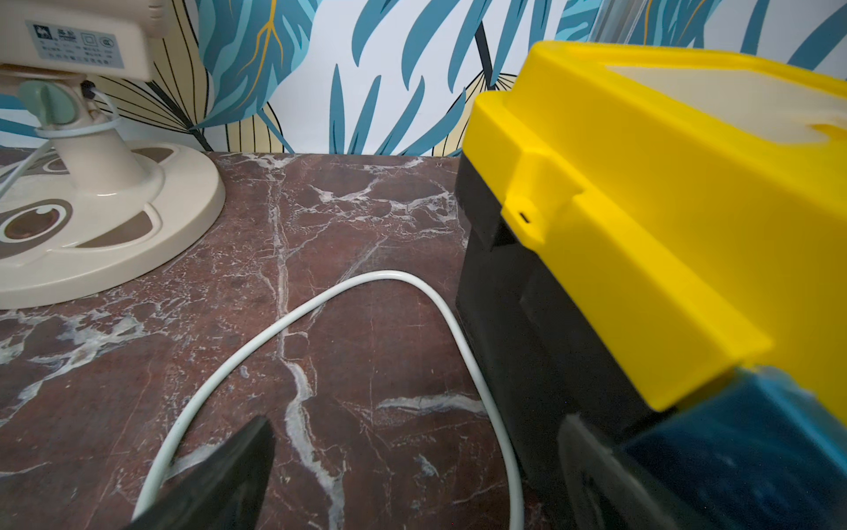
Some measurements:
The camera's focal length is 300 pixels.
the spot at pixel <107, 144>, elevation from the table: 6.9 centimeters
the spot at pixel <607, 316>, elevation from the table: 14.0 centimeters
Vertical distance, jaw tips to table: 10.3 centimeters
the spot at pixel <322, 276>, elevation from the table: 0.0 centimeters
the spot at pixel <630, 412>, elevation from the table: 12.5 centimeters
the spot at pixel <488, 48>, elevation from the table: 12.1 centimeters
